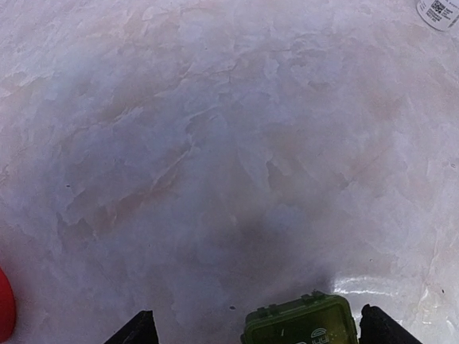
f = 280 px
Input: Suppose a robot must pull the green case at pixel (305,337), not push it, so it ends up further off-centre in the image. Which side of the green case at pixel (305,337) should the gripper hold, left or right?
Output: Right
Input: Which side of the frame, left or right, is free of the small white plastic bottle at pixel (441,11)?
Output: Left
Input: When adding a border on one side to centre the small white plastic bottle at pixel (441,11), which side gets the border, right or left?
Output: Right
